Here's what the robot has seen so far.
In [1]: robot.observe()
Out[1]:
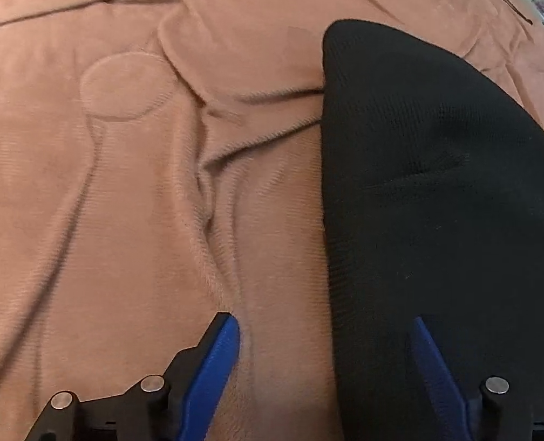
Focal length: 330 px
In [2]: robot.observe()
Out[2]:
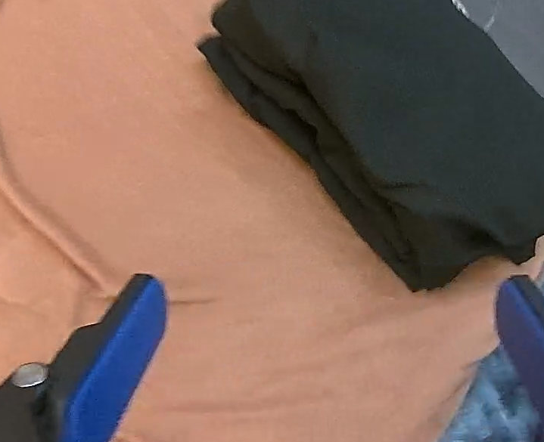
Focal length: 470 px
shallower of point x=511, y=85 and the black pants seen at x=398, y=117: The black pants seen at x=398, y=117.
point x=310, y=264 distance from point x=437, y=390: 0.126m.
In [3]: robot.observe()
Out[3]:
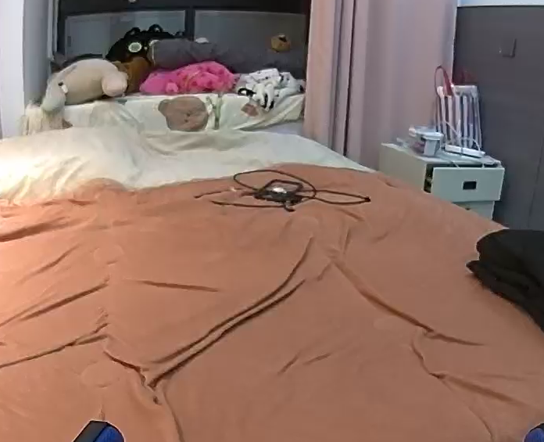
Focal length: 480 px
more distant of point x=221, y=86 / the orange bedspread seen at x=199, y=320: Point x=221, y=86.
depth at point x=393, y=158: 1.936m.
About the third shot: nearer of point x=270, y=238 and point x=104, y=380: Point x=104, y=380.
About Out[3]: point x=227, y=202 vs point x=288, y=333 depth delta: 0.474m.
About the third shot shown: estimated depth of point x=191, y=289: 0.724m.
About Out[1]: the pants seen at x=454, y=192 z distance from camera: 0.143m.
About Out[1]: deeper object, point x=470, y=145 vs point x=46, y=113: Point x=470, y=145.
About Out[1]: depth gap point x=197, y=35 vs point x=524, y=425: 0.121m.
